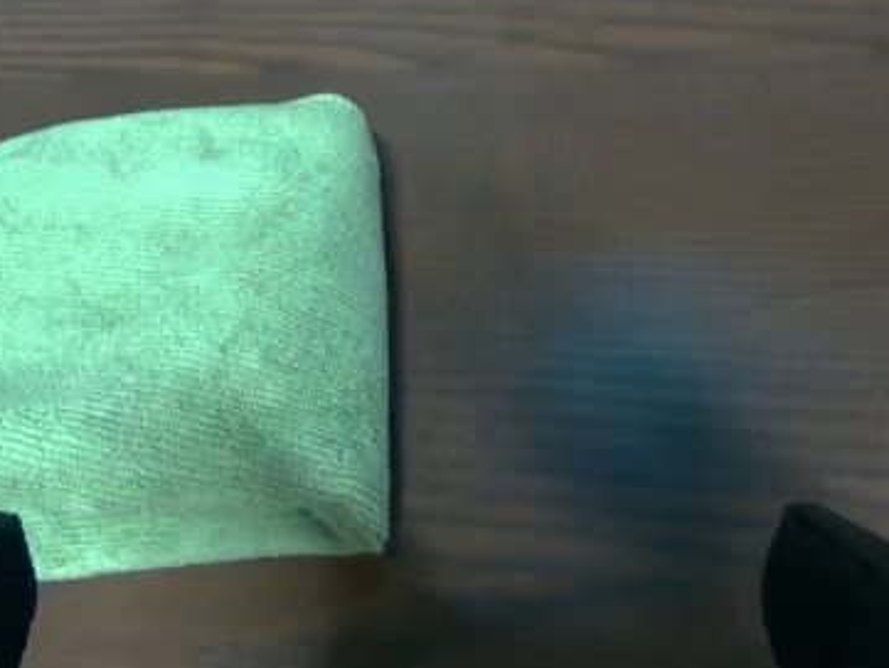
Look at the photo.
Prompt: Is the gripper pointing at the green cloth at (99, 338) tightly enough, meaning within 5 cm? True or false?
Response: false

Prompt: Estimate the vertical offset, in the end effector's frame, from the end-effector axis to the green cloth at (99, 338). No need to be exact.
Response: 3 cm down

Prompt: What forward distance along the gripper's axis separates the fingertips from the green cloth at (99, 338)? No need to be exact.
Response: roughly 9 cm

